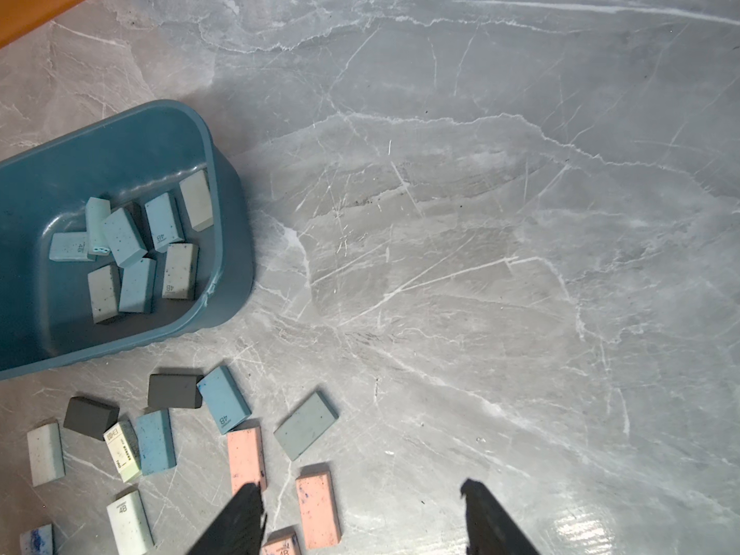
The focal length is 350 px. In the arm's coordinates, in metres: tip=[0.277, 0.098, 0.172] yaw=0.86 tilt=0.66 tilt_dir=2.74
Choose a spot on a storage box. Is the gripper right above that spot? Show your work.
Storage box: pixel (12, 355)
Spot straight below the gripper: (416, 417)
Error right in the image: about -0.337 m
Error up in the image: about 0.039 m
Image right, in the arm's axes = (cos(yaw), sin(yaw)) = (cos(0.86), sin(0.86)) = (0.652, 0.758)
Image up, in the arm's axes = (-sin(yaw), cos(yaw)) = (-0.758, 0.652)
Move = error right * image right + error up * image up = -0.337 * (0.652, 0.758) + 0.039 * (-0.758, 0.652) = (-0.249, -0.230) m
Target = tip + move = (0.277, 0.098) + (-0.249, -0.230) = (0.028, -0.132) m
Length of the move = sqrt((-0.249)^2 + (-0.230)^2) = 0.339 m
Lined up (within 0.02 m)? 0.339 >= 0.02, so no
